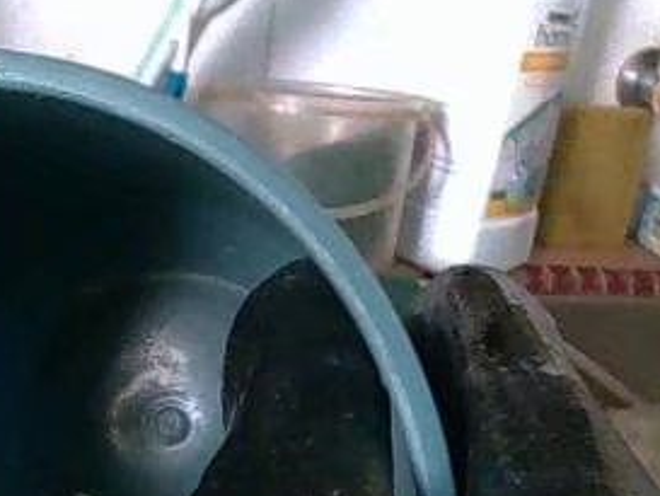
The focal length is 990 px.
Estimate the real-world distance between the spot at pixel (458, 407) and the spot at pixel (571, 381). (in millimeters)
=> 9 mm.
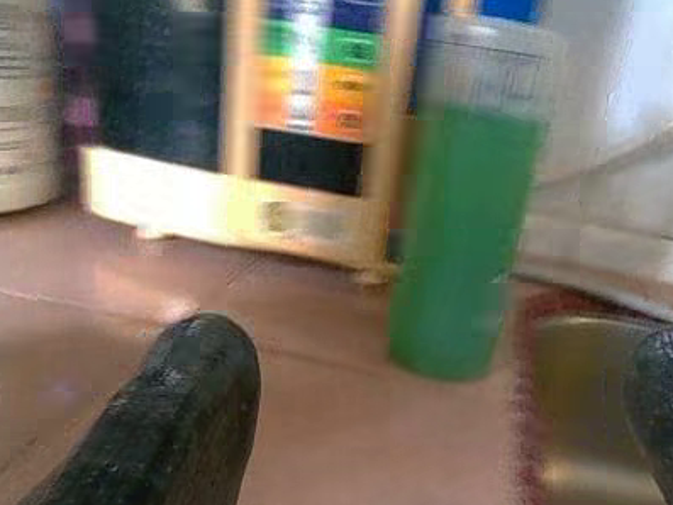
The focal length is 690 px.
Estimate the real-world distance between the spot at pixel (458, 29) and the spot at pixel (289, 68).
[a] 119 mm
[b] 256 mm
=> a
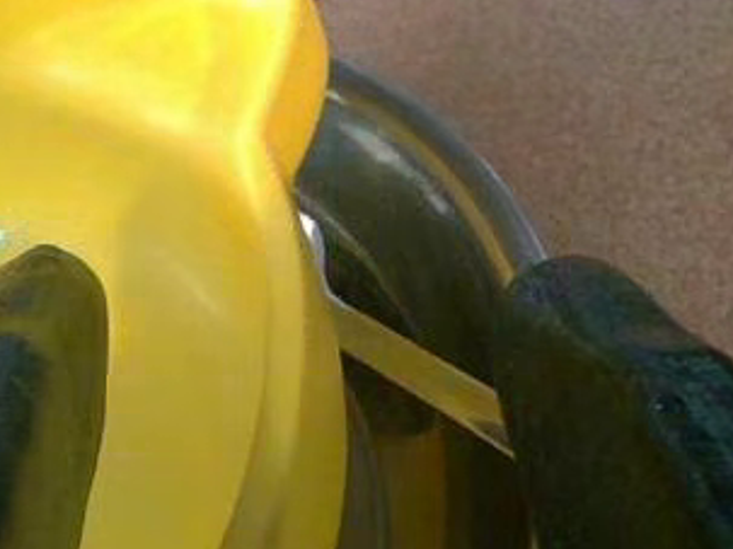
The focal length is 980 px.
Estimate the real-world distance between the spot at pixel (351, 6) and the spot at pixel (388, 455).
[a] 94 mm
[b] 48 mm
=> a
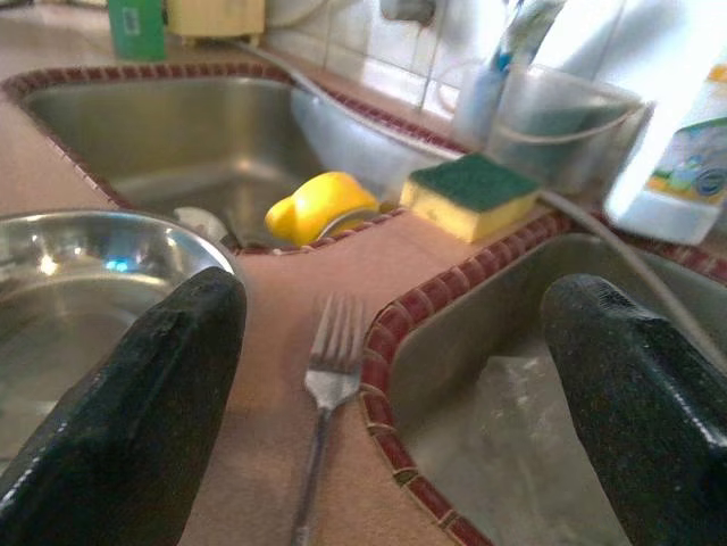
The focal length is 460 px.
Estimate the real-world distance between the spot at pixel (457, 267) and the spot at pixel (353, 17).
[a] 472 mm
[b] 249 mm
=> a
